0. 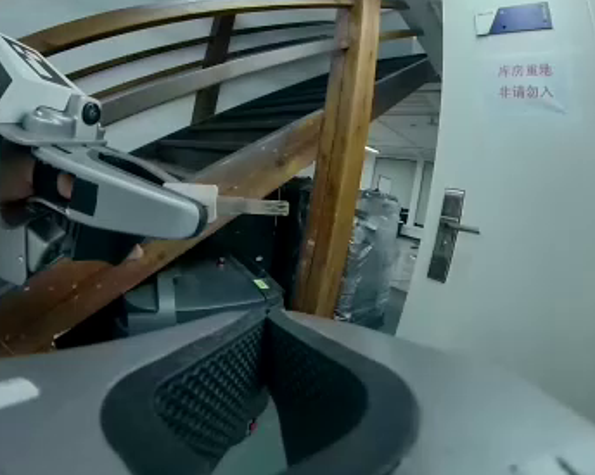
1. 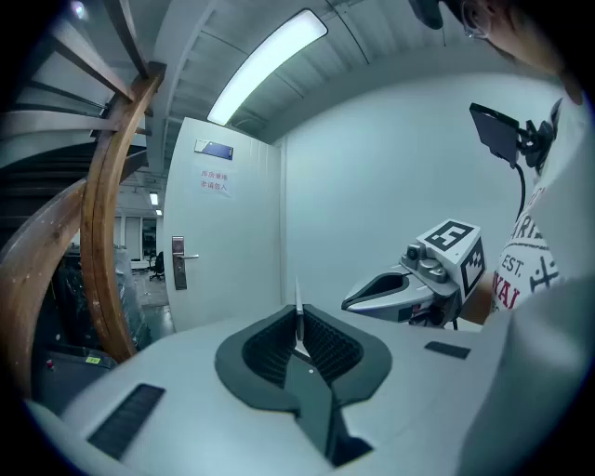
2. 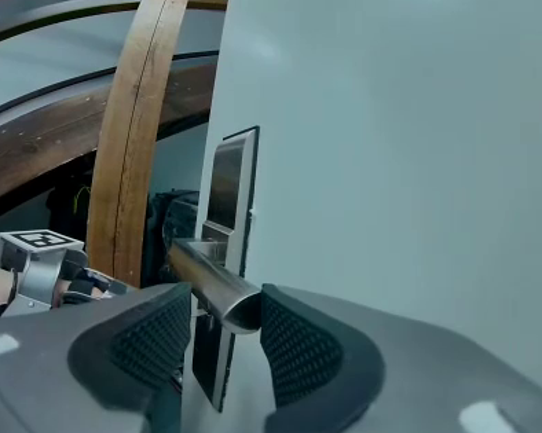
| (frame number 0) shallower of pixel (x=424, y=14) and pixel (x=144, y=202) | Pixel (x=144, y=202). |
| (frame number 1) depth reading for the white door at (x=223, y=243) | 38.3 inches. |
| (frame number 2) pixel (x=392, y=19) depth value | 3.9 inches. |
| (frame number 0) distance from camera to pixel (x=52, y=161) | 3.9 inches. |
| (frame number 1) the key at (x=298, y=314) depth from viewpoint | 3.8 inches. |
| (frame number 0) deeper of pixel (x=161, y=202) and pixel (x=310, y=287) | Pixel (x=310, y=287). |
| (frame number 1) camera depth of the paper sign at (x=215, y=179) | 36.0 inches. |
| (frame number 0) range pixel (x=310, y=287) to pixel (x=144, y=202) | 46.1 inches. |
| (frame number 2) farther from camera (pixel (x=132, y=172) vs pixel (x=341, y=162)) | Pixel (x=132, y=172). |
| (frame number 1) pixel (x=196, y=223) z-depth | 33.0 inches. |
